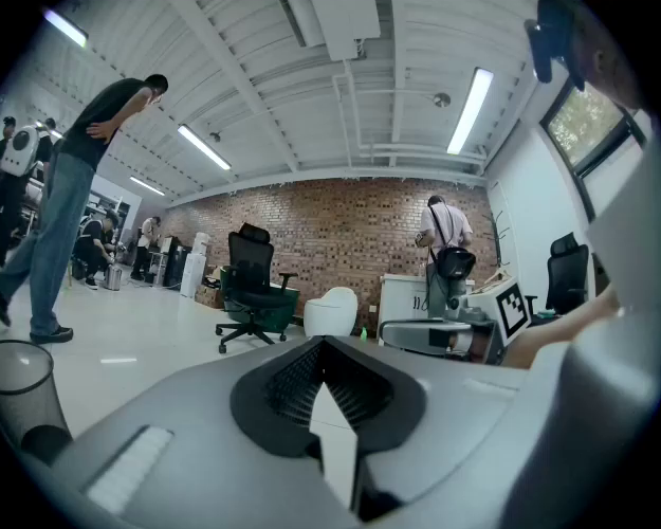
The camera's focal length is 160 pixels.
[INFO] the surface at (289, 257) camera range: 2.46 metres
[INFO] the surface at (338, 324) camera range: 1.55 metres
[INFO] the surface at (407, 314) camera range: 1.53 metres
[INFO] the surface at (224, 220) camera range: 2.97 metres
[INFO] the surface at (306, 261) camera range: 2.39 metres
